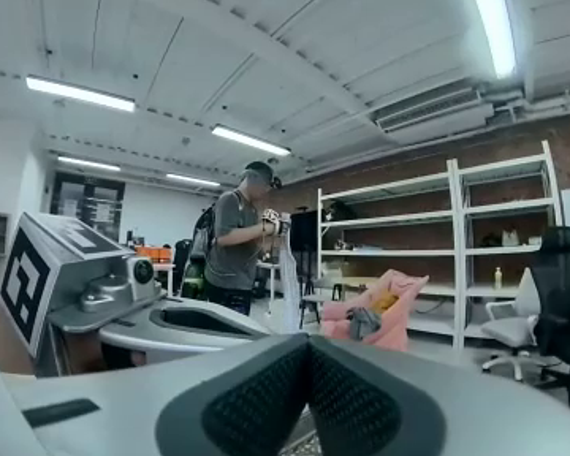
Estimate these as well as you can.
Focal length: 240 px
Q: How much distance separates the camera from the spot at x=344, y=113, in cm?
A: About 267.6 cm from the camera.
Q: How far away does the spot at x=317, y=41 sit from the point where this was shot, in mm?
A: About 1652 mm from the camera.
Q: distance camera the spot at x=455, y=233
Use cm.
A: Depth: 197.0 cm.
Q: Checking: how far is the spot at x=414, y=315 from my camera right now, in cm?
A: 253.3 cm from the camera.
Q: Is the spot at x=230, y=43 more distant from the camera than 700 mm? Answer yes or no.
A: yes
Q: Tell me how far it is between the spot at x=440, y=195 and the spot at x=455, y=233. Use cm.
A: Approximately 81.4 cm.
